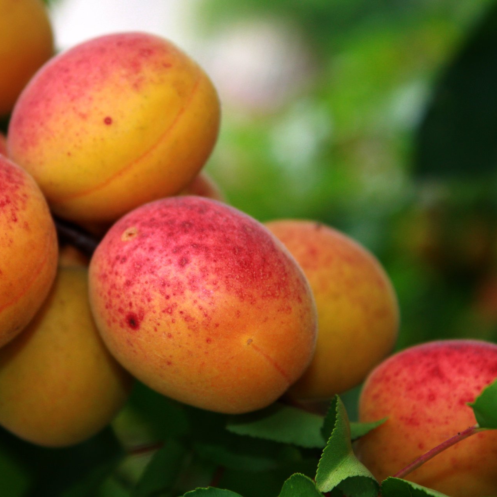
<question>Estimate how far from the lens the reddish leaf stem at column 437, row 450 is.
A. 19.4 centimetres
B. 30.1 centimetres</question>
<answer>A</answer>
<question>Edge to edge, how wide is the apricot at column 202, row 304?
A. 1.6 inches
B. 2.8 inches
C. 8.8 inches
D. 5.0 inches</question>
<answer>A</answer>
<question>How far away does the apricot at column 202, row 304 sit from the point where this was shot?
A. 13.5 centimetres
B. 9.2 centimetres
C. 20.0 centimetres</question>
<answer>C</answer>
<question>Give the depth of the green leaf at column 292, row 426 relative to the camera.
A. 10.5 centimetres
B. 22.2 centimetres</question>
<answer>B</answer>
